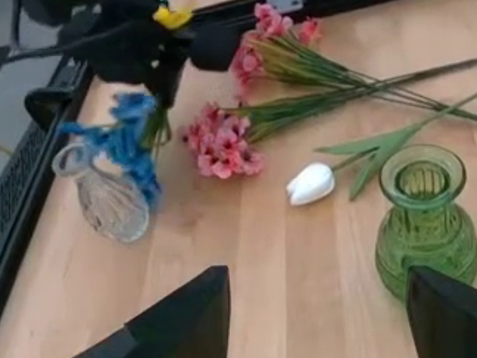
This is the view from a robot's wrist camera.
Question: If objects were handed over in order from the top of the image to the bottom, which of the green vase or the blue-flowered sprig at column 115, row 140 would be handed over last?
Answer: the green vase

Question: Moving sideways at a steady speed, the green vase would exit the picture slowest by heading which way, left or right?
Answer: left

Question: Imagine walking toward the camera from a point far beyond both objects along its line of sight. Which would you reach second, the blue-flowered sprig or the green vase?
Answer: the green vase

Question: If I tell someone standing where the camera is to look left of the blue-flowered sprig to find the green vase, is that correct advice?
Answer: no

Question: Suppose the green vase and the blue-flowered sprig were aligned directly in front of the lens, one behind the other. Which would be hidden, the blue-flowered sprig or the green vase?
Answer: the blue-flowered sprig

Question: After a vertical cut through the gripper's center, which piece, left or right, should I keep to get rid of the blue-flowered sprig?
Answer: right

